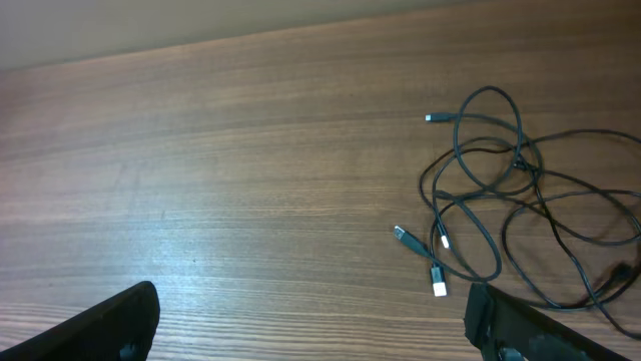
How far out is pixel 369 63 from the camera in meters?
0.536

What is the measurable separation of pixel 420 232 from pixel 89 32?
739 millimetres

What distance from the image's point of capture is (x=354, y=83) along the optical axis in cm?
52.1

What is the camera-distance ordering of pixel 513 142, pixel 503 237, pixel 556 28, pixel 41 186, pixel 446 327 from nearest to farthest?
1. pixel 446 327
2. pixel 503 237
3. pixel 513 142
4. pixel 556 28
5. pixel 41 186

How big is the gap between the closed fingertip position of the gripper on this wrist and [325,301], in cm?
29.1

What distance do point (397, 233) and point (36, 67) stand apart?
861mm

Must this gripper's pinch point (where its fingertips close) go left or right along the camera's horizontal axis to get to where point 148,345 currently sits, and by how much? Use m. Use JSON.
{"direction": "left", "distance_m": 0.047}

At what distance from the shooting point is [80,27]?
644 millimetres

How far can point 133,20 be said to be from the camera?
62.7 centimetres

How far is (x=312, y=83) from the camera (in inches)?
21.16

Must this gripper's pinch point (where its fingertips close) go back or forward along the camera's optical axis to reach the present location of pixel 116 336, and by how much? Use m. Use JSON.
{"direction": "back", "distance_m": 0.019}

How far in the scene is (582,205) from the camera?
14.30 inches

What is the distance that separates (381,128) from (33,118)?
0.674m

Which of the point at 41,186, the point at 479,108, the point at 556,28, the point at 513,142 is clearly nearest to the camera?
the point at 513,142

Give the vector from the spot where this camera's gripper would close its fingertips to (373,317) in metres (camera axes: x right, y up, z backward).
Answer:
(0.060, -0.113, -0.254)

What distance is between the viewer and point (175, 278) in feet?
1.357

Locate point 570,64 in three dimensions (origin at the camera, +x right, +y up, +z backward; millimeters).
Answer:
(363, 165, -462)

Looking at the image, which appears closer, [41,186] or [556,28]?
[556,28]

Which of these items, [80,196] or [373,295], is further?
[80,196]

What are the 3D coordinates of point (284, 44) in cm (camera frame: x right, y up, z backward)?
(-6.0, 24.9, -59.9)

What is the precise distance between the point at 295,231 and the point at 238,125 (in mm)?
211

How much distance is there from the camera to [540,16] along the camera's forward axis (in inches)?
20.39

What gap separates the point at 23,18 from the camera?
631 millimetres

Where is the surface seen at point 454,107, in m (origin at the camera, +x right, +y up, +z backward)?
(0.195, 0.102, -0.462)

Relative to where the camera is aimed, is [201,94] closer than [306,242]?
No

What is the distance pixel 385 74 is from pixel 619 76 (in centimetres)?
31.4
